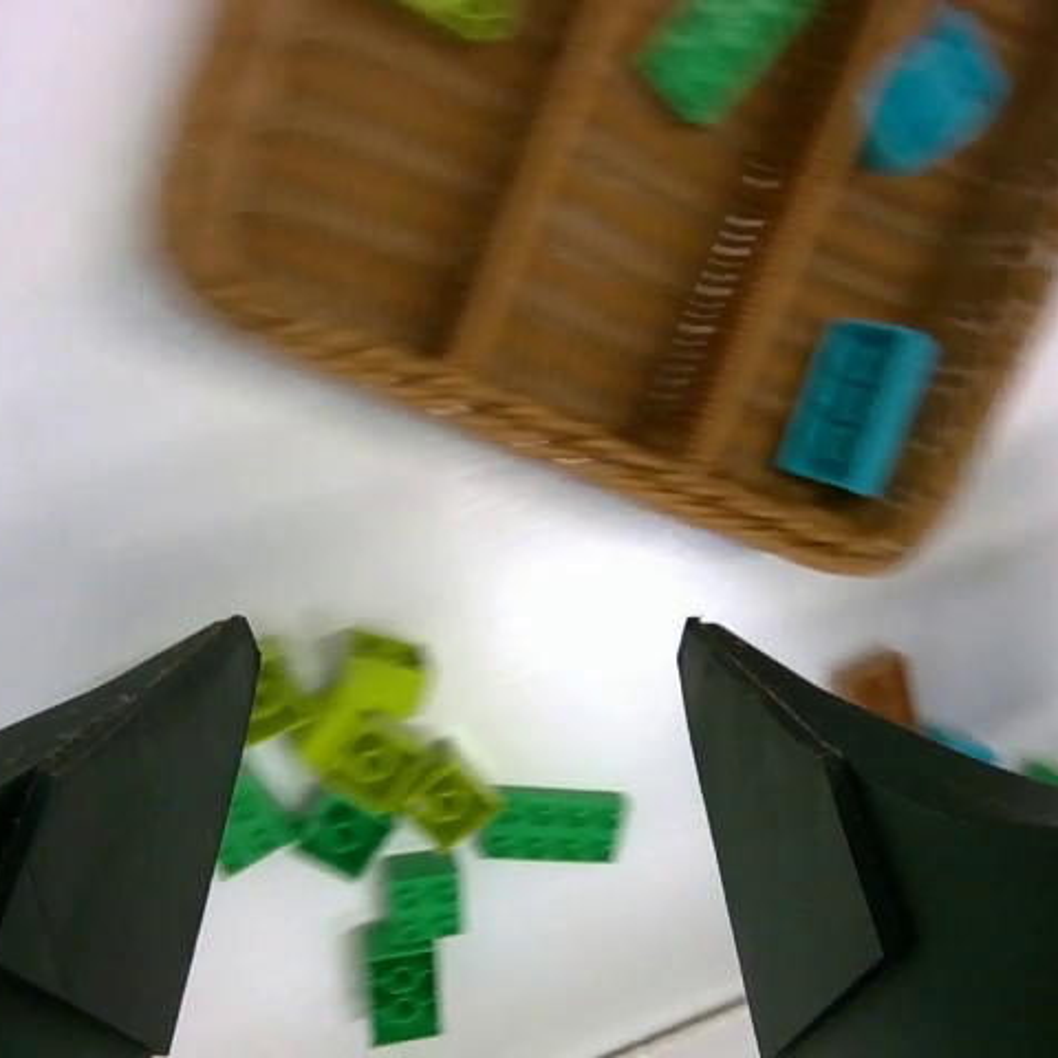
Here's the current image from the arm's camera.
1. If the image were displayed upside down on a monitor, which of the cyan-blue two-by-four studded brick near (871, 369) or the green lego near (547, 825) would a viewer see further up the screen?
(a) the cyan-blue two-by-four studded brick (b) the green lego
b
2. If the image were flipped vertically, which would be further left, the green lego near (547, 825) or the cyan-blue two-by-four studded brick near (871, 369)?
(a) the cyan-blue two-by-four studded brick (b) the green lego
b
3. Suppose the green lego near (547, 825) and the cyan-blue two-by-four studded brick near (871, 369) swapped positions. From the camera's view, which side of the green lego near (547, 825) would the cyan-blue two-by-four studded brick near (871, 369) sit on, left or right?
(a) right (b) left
b
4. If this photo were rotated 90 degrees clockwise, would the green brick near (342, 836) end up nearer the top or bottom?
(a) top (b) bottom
a
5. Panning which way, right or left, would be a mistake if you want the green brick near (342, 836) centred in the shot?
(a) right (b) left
a
